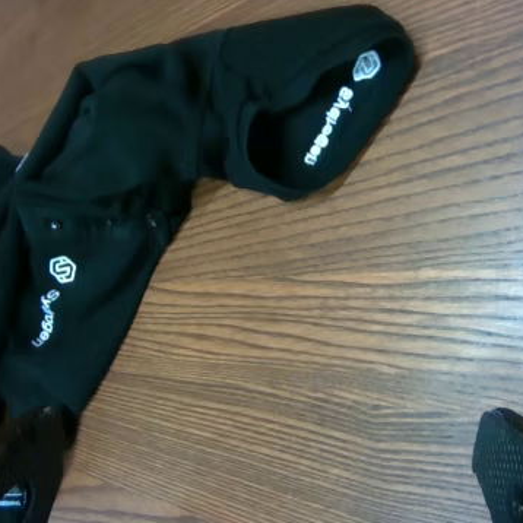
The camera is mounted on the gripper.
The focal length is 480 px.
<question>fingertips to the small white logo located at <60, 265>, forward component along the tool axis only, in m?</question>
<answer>0.274 metres.</answer>
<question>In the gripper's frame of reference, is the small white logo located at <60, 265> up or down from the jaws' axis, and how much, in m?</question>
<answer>Down by 0.094 metres.</answer>
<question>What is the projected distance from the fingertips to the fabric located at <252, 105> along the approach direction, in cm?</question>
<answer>24.0 centimetres.</answer>
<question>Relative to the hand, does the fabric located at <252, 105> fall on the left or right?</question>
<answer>Left.</answer>
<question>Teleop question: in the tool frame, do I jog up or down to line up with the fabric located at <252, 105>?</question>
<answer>Up.</answer>
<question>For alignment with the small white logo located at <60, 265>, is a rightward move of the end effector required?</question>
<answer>No.</answer>
